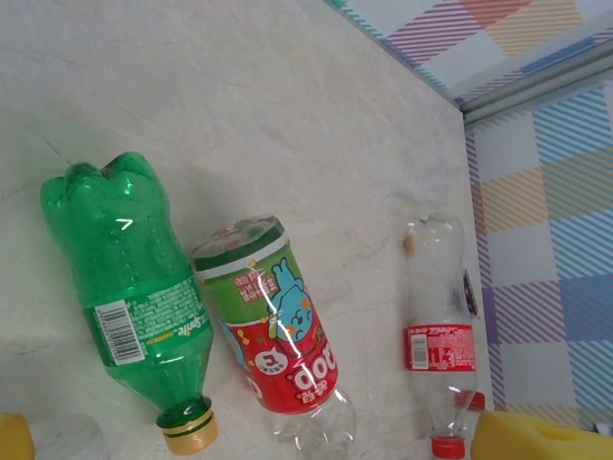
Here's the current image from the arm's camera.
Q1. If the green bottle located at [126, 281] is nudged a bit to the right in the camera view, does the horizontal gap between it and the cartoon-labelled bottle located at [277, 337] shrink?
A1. yes

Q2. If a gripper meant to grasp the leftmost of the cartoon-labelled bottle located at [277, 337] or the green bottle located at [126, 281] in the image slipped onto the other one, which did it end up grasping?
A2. the cartoon-labelled bottle

